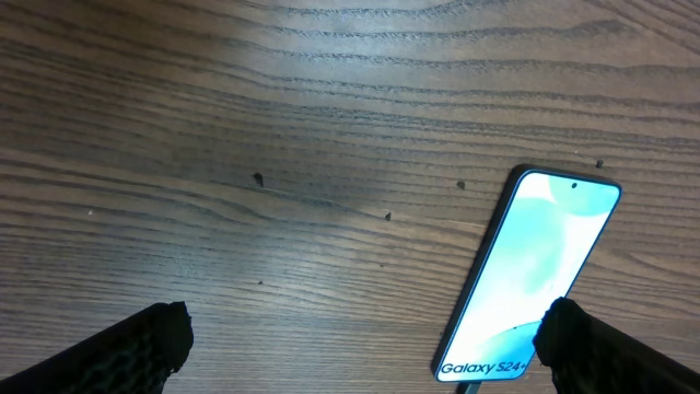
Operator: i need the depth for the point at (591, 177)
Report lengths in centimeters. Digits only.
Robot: 20.7
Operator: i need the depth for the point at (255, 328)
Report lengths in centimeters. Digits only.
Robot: 19.7
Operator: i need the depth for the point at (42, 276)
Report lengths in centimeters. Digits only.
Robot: 15.8
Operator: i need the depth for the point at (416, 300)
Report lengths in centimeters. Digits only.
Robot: 21.7
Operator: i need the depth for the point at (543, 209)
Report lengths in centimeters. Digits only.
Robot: 20.0
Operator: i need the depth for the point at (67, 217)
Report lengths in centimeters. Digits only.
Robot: 15.0
